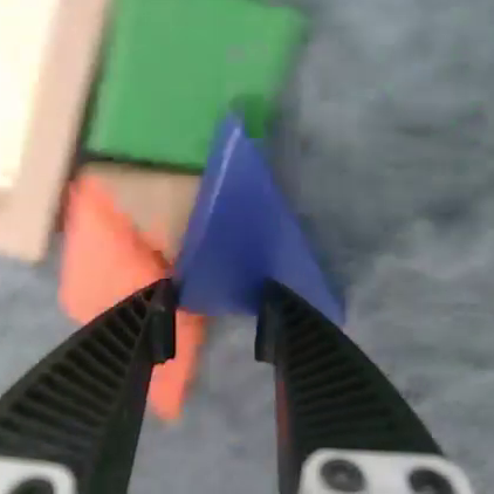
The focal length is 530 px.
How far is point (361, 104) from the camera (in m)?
0.11
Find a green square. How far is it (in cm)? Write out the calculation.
Pixel: (192, 49)
Endpoints: (106, 56), (272, 102)
Size in the image = sqrt((272 - 106)**2 + (102 - 56)**2) = 172 px
Actual size ~ 3.5 cm
Distance = focal length * actual size / size in the image = 530 * 3.5 / 172 = 10.8 cm
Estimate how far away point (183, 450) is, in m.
0.16
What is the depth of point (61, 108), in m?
0.11
